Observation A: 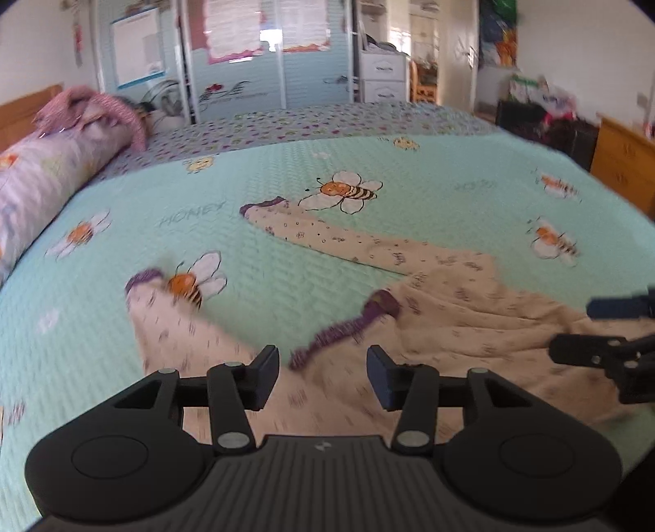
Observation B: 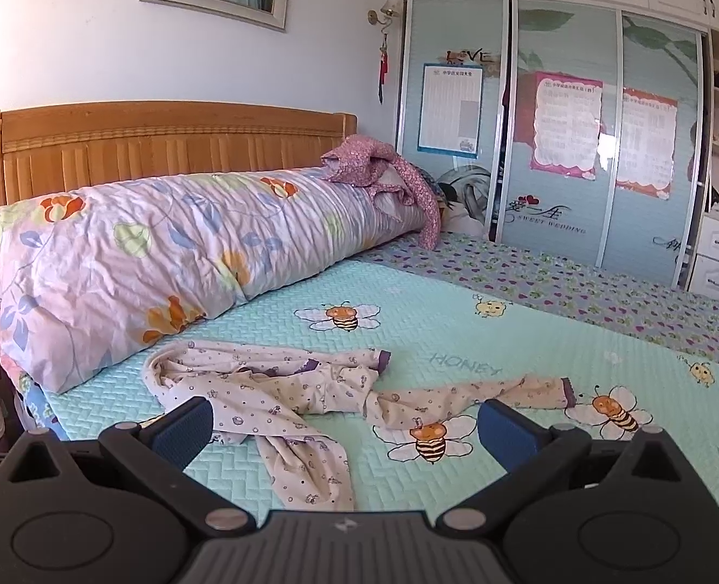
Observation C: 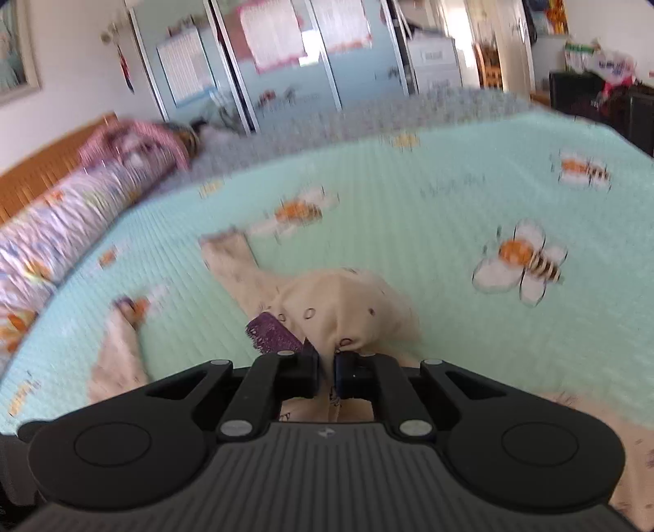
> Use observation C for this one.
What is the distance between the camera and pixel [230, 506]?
Approx. 3.5 centimetres.
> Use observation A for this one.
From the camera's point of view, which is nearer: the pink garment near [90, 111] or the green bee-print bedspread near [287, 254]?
The green bee-print bedspread.
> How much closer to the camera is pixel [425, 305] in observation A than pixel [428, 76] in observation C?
155.7 centimetres.
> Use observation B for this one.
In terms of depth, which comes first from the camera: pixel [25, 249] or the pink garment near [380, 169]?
Pixel [25, 249].
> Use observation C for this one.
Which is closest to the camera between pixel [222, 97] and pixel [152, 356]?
Pixel [152, 356].
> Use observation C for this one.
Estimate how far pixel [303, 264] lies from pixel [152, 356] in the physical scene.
Approx. 23.9 centimetres.
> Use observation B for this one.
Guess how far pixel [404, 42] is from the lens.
Approx. 233.9 centimetres.
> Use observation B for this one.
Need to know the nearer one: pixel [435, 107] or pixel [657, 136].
Pixel [657, 136].
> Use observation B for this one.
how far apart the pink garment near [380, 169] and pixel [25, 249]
Approx. 106.2 centimetres.
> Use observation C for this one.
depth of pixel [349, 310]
Approx. 12.4 centimetres.
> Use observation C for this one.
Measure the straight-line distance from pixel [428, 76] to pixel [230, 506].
Approx. 242.9 centimetres.
